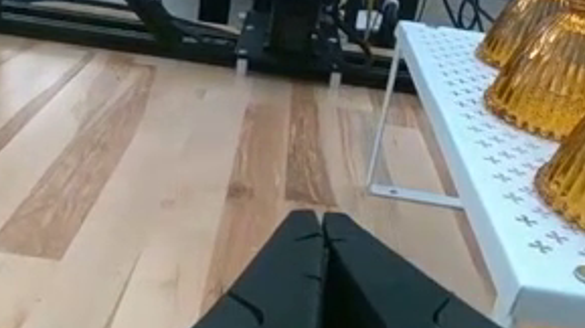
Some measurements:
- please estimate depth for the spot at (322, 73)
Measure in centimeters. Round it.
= 74
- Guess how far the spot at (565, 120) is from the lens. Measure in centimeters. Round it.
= 30
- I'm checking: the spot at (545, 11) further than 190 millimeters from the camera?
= yes
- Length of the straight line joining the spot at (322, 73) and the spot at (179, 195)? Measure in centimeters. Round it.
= 32
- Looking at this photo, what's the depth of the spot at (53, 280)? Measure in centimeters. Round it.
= 37
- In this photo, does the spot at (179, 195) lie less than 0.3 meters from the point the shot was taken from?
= no
